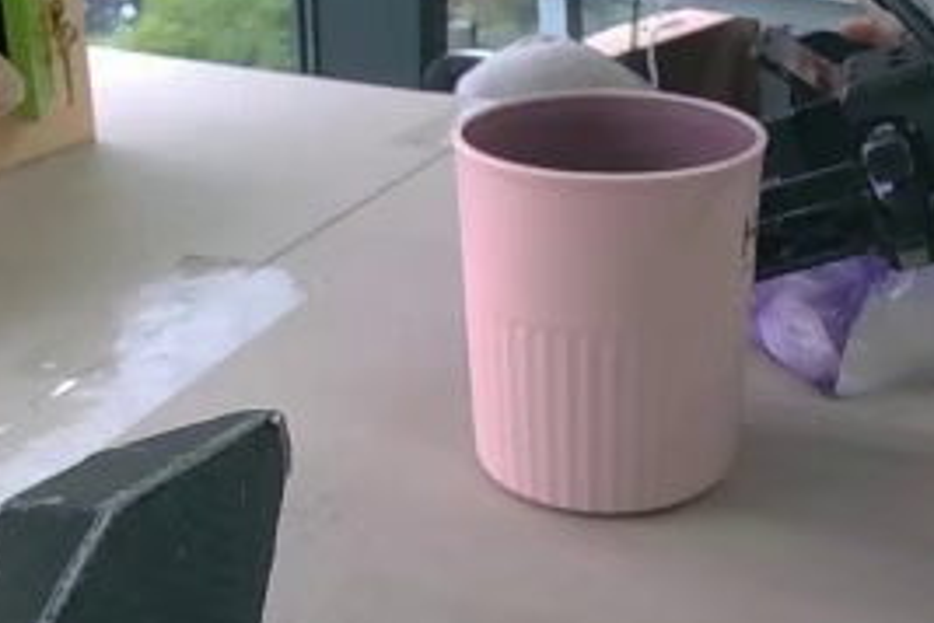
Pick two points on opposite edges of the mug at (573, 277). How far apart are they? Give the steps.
True size ≈ 7.3 cm
Endpoints: (461, 267), (750, 294)
Size in pixels = √((750 - 461)² + (294 - 267)²) = 290 px
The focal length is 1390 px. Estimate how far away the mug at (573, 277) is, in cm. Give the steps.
Depth = focal length · true size / size in pixels = 1390 · 7.3 / 290 = 35.0 cm
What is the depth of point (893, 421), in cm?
41.2
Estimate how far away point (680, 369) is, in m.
0.35
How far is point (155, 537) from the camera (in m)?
0.08
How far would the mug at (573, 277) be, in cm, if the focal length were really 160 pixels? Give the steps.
Depth = focal length · true size / size in pixels = 160 · 7.3 / 290 = 4.0 cm
